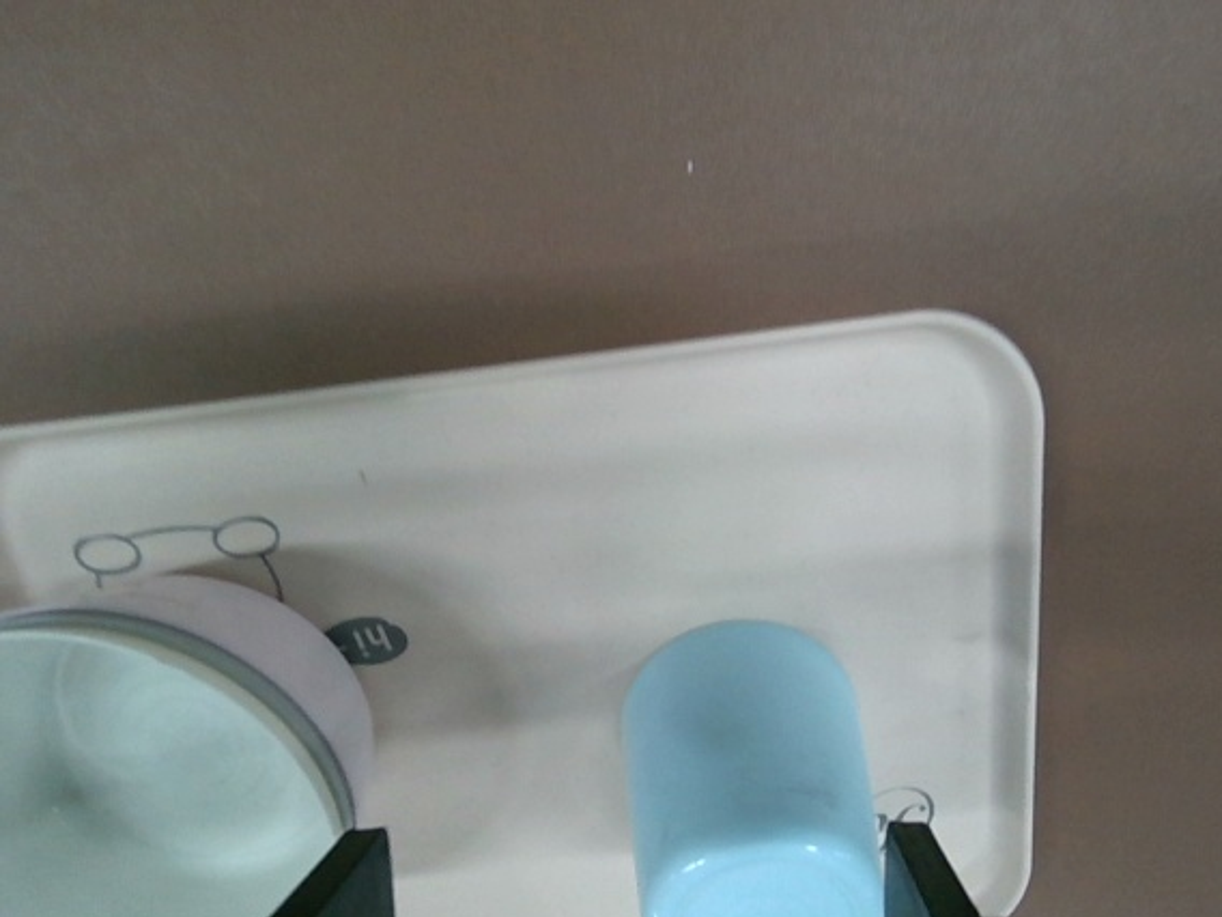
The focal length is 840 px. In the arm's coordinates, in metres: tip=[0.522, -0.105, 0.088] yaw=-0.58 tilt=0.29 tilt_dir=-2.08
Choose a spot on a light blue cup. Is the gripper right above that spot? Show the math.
Light blue cup: at (754, 816)
Where the gripper would land: (653, 619)
Offset right in the image ~ 0.023 m
Offset up in the image ~ -0.009 m
Image right, in the arm's axes = (cos(yaw), sin(yaw)) = (cos(-0.58), sin(-0.58)) = (0.836, -0.548)
Image up, in the arm's axes = (-sin(yaw), cos(yaw)) = (0.548, 0.836)
Move = offset right * image right + offset up * image up = 0.023 * (0.836, -0.548) + (-0.009) * (0.548, 0.836) = (0.014, -0.020) m
Goal = tip + move = (0.522, -0.105) + (0.014, -0.020) = (0.536, -0.125) m
Length of the move = sqrt(0.014**2 + (-0.020)**2) = 0.024 m
Lined up (within 0.02 m)? 0.024 >= 0.02, so no
